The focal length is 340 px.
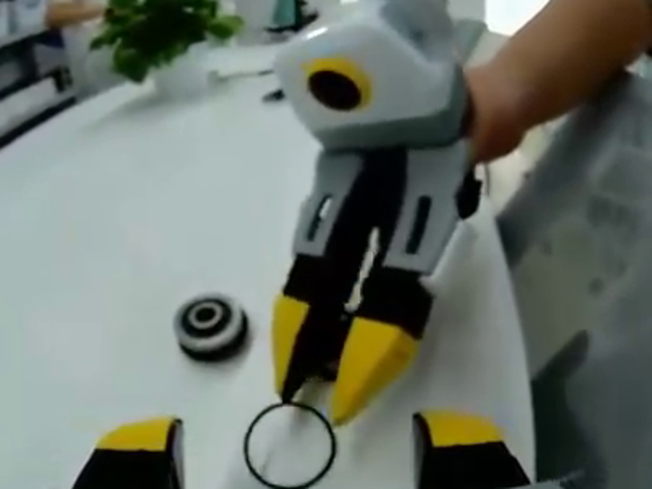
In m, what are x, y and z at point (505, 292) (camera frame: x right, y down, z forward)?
(0.133, 0.033, 0.226)

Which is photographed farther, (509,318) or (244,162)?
(244,162)

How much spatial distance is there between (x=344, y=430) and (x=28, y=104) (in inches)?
107.61

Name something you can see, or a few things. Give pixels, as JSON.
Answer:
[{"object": "rubber ring", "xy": [252, 454]}]

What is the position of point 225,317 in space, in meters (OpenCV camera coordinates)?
(-0.057, 0.041, 0.187)

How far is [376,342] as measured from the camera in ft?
0.415

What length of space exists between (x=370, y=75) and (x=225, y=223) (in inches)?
8.09

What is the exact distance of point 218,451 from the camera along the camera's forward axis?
0.462 feet

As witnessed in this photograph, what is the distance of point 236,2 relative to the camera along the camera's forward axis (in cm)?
401.9

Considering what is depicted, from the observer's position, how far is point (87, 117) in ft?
2.350

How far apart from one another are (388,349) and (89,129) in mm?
792

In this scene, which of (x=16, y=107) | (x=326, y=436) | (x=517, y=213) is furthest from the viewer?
(x=16, y=107)

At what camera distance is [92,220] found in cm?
30.5

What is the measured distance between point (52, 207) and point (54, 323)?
22.7cm

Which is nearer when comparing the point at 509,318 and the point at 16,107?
the point at 509,318

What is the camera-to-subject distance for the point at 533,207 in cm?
26.7

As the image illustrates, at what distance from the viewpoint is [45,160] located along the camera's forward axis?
1.611 ft

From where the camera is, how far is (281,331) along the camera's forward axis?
15.4 cm
